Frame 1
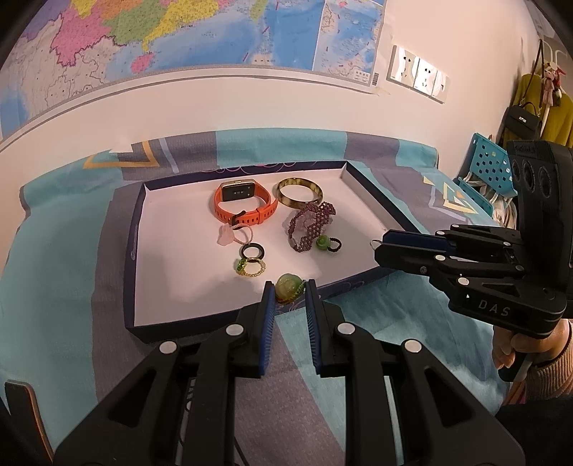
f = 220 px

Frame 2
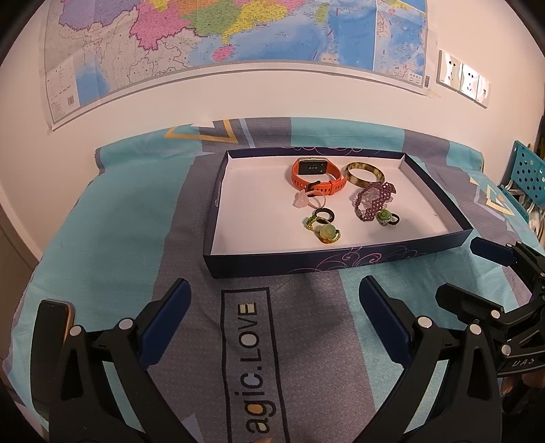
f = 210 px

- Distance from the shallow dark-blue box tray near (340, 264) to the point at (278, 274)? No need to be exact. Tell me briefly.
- Best guess: 0.05 m.
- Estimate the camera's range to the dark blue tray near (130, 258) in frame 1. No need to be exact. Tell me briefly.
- About 0.15 m from the camera.
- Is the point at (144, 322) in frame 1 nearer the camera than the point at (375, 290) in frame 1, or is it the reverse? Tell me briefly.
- The point at (144, 322) in frame 1 is in front.
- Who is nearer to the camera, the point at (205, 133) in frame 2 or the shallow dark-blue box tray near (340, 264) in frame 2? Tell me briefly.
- That's the shallow dark-blue box tray near (340, 264) in frame 2.
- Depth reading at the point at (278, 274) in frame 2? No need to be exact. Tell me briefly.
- Estimated at 0.17 m.
